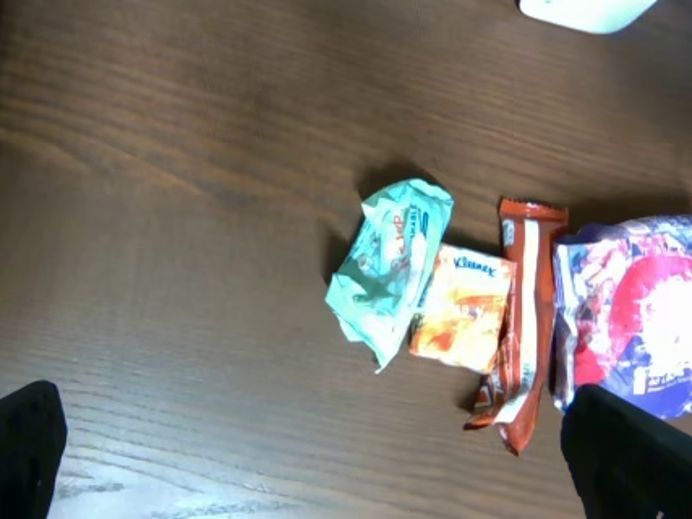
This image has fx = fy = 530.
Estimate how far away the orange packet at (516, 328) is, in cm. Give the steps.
Physical size ≈ 15.8 cm
Edge pixels: (500, 437), (536, 203)
Size in pixels = sqrt((536 - 500)^2 + (437 - 203)^2) = 237 px
Distance = focal length * physical size / size in pixels = 530 * 15.8 / 237 = 35.3 cm
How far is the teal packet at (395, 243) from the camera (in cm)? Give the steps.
Physical size ≈ 10.8 cm
Edge pixels: (356, 341), (422, 180)
Size in pixels = sqrt((422 - 356)^2 + (341 - 180)^2) = 174 px
Distance = focal length * physical size / size in pixels = 530 * 10.8 / 174 = 32.9 cm
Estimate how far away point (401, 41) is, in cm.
37.7
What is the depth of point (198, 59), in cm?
35.1
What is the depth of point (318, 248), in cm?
35.0
